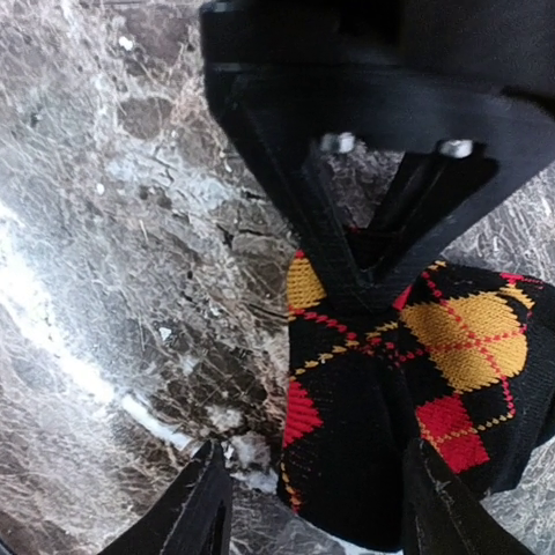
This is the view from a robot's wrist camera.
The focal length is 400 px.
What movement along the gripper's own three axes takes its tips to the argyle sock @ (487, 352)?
right 5.7 cm, up 1.3 cm, forward 3.6 cm
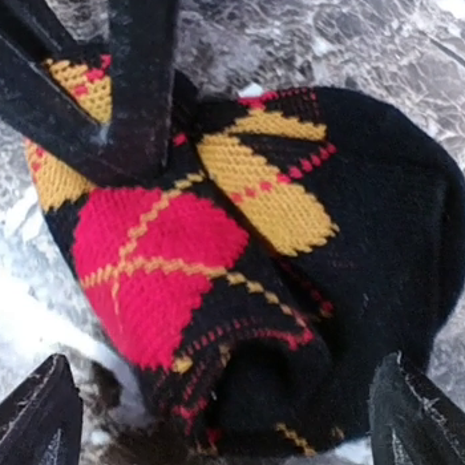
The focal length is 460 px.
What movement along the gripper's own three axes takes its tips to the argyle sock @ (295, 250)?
right 1.5 cm, up 3.1 cm, forward 1.6 cm
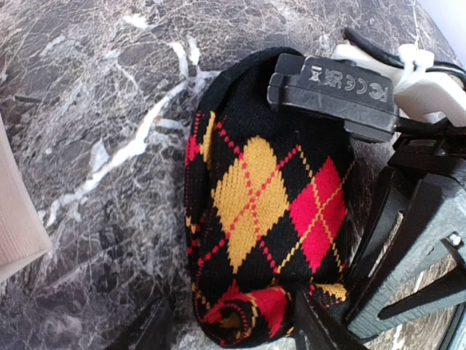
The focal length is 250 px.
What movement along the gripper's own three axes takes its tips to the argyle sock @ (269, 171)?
right 1.6 cm, up 4.6 cm, forward 3.4 cm
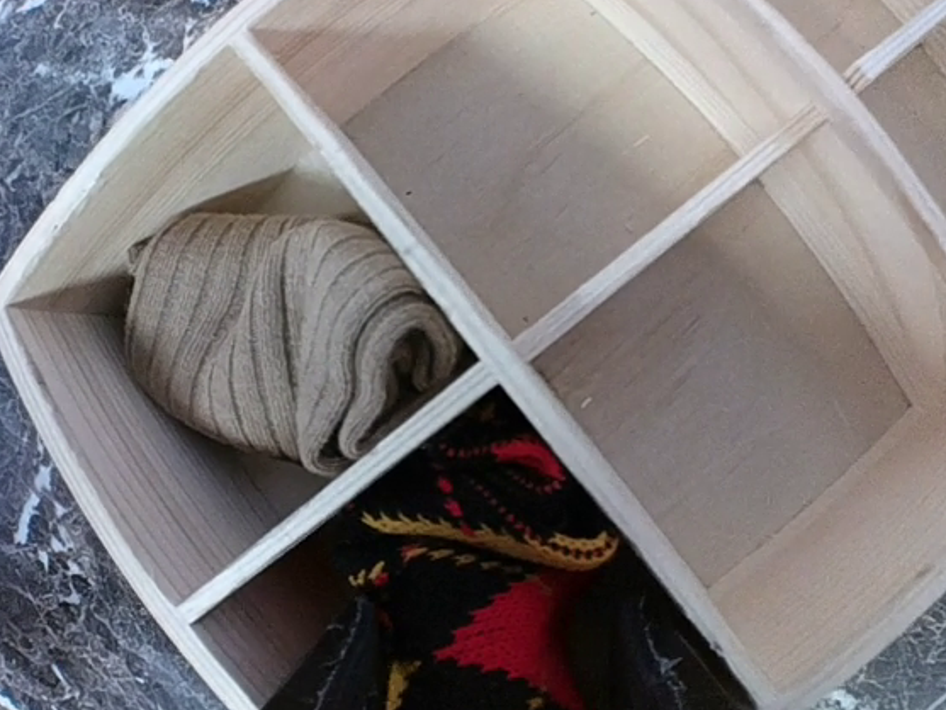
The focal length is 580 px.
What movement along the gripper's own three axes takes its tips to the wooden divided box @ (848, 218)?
right 7.2 cm, up 6.9 cm, forward 4.3 cm
